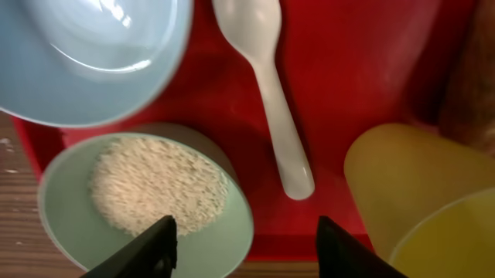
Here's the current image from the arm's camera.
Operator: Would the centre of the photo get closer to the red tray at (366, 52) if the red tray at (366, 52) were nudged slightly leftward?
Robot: yes
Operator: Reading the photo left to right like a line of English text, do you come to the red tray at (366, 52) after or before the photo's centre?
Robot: after
